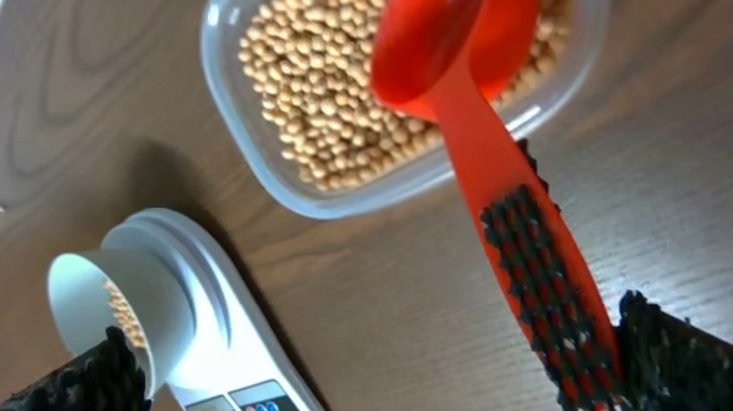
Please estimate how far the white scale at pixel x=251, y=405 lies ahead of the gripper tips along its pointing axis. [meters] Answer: About 0.200 m.
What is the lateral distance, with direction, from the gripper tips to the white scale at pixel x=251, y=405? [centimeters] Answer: Left 8.7 cm.
